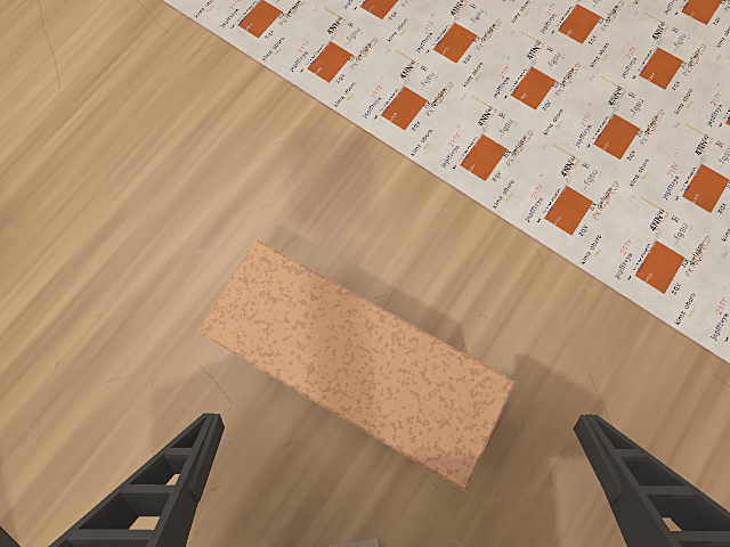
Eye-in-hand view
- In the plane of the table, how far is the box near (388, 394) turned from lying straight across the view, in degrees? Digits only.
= 29
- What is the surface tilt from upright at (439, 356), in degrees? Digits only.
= 90
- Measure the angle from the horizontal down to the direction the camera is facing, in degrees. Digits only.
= 78
